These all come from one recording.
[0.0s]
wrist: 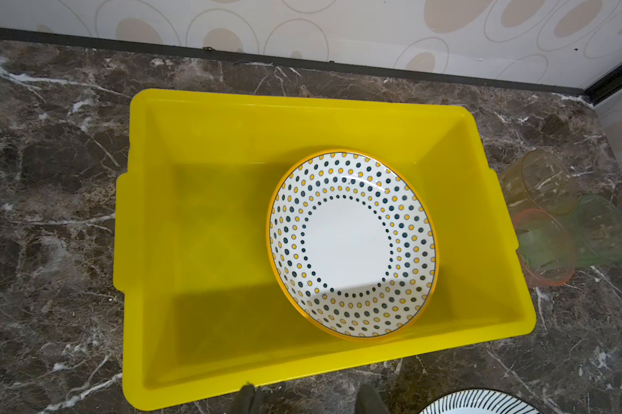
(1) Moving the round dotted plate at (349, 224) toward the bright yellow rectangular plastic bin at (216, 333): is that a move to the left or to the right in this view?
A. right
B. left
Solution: B
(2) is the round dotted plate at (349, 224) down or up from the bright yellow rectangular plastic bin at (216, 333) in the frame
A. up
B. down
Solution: A
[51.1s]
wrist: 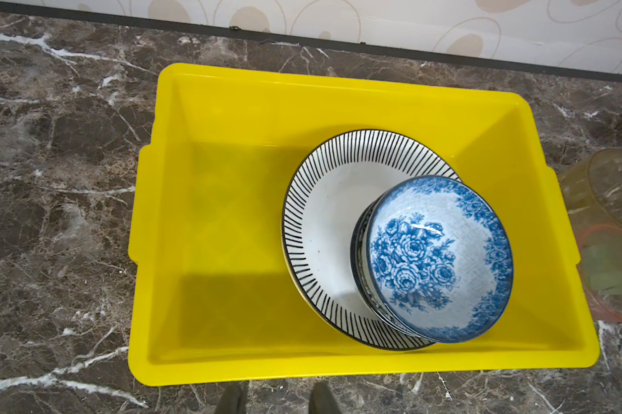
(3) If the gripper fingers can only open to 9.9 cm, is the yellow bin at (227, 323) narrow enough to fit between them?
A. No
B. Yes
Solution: A
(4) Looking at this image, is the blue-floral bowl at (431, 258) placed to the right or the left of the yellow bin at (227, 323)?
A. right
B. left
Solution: A
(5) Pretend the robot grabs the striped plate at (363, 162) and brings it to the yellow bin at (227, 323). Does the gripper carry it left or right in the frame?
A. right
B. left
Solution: B
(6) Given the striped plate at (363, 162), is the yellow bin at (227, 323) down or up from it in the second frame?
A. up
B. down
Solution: B
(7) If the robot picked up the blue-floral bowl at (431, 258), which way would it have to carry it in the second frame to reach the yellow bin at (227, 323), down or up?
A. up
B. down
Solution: B
